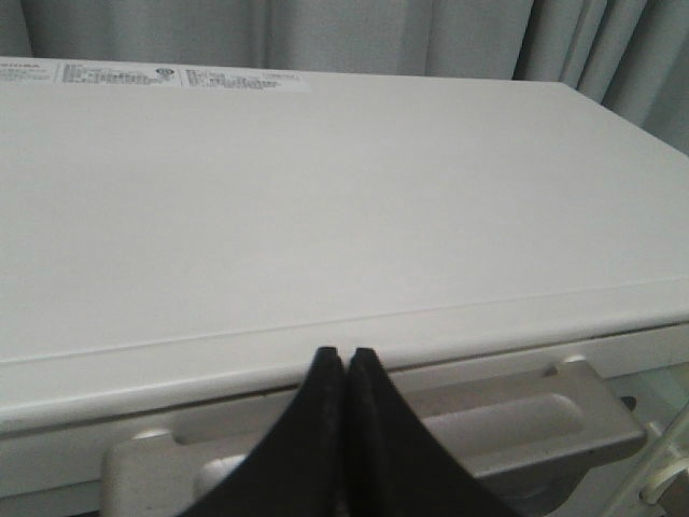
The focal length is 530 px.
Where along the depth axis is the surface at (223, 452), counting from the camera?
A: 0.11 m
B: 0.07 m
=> A: 0.11 m
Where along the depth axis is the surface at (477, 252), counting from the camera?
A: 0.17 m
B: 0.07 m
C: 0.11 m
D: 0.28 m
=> A: 0.17 m
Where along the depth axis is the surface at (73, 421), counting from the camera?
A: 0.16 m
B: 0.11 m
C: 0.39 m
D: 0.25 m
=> B: 0.11 m
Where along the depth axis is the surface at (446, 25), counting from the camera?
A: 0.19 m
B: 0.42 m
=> B: 0.42 m
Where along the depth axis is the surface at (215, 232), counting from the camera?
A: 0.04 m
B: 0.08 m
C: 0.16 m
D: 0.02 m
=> C: 0.16 m
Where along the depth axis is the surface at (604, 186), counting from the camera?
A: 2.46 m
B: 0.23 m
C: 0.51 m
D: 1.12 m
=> B: 0.23 m
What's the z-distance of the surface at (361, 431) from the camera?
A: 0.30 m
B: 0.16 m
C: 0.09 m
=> C: 0.09 m
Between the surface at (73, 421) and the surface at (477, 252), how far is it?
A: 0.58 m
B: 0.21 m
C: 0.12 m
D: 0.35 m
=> C: 0.12 m
